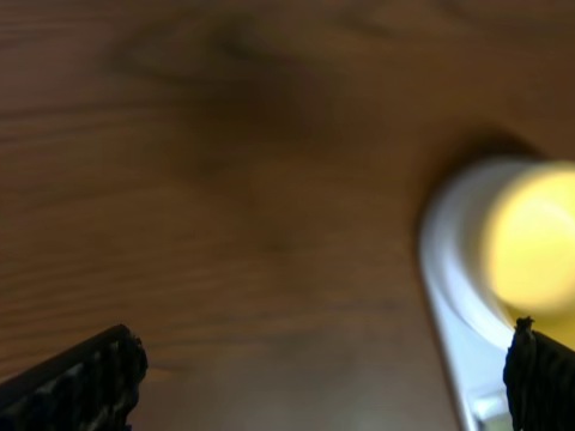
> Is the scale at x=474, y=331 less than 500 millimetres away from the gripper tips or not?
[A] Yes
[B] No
[A]
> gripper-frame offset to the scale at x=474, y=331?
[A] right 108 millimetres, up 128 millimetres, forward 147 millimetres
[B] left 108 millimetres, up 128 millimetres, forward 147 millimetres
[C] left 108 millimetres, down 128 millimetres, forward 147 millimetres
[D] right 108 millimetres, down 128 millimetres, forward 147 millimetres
[D]
